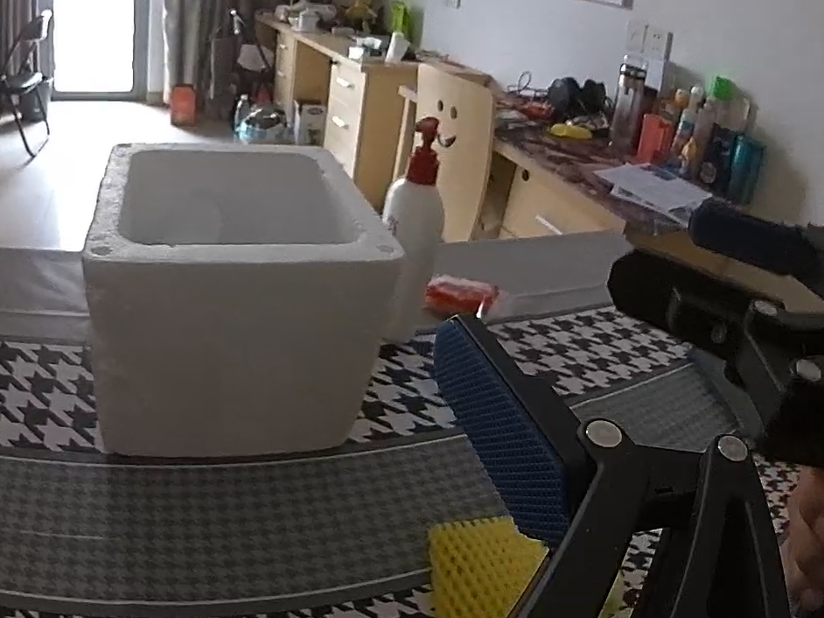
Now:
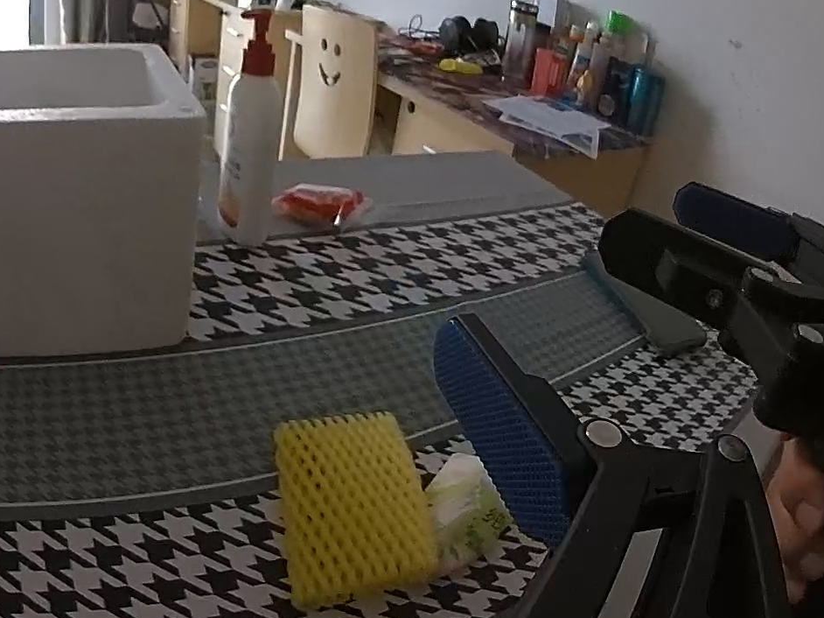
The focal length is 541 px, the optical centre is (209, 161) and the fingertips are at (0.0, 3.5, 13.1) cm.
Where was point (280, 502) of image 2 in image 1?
[432, 595]
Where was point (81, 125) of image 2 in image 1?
[289, 268]
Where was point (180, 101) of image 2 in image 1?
[377, 234]
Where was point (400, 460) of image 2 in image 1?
[537, 557]
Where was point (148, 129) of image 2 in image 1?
[351, 272]
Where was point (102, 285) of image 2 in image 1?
[284, 400]
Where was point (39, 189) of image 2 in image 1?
[242, 322]
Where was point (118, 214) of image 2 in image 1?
[312, 343]
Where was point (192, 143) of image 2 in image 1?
[389, 281]
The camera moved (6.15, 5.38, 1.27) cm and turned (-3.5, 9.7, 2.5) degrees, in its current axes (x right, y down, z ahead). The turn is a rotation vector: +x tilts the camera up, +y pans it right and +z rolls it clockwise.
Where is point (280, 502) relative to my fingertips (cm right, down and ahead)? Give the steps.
In image 1: (432, 595)
Lens distortion: too large to triangulate
Estimated depth ~ 23.2 cm
Right of the camera ~ 3.6 cm
Down from the camera ~ 17.1 cm
From the fingertips = (right, down, depth) - fingertips = (3.6, 17.1, 23.2) - (0.0, 3.5, 13.1) = (3.6, 13.6, 10.1) cm
Between the fingers? no
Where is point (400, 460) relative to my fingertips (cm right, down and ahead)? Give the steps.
In image 1: (537, 557)
Lens distortion: too large to triangulate
Estimated depth ~ 23.1 cm
Right of the camera ~ 9.7 cm
Down from the camera ~ 15.1 cm
From the fingertips = (right, down, depth) - fingertips = (9.7, 15.1, 23.1) - (0.0, 3.5, 13.1) = (9.7, 11.6, 10.0) cm
Between the fingers? no
